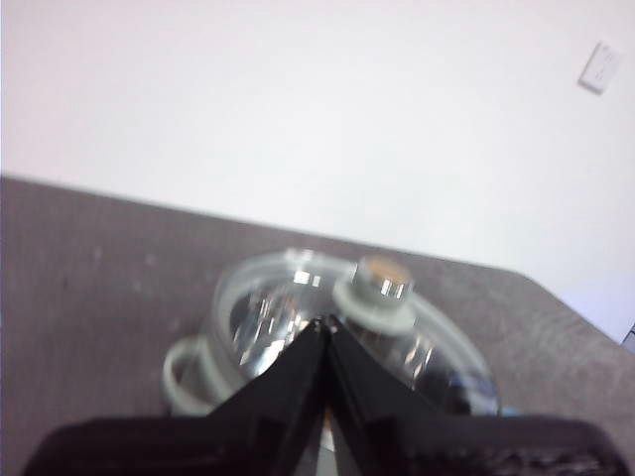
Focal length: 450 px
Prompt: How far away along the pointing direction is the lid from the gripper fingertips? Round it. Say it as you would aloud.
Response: twenty-three centimetres

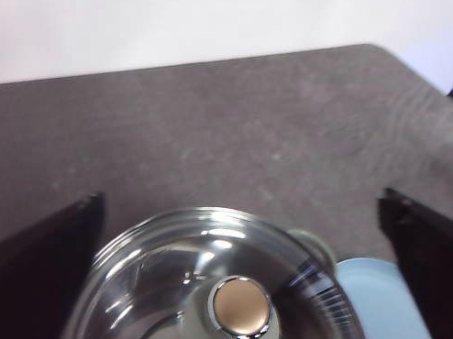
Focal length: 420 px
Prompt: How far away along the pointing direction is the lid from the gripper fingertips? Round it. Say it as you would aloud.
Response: twenty-one centimetres

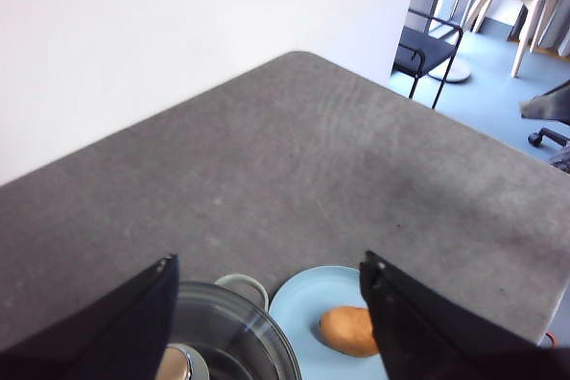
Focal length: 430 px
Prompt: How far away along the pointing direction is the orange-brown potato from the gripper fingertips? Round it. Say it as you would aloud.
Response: thirty-three centimetres

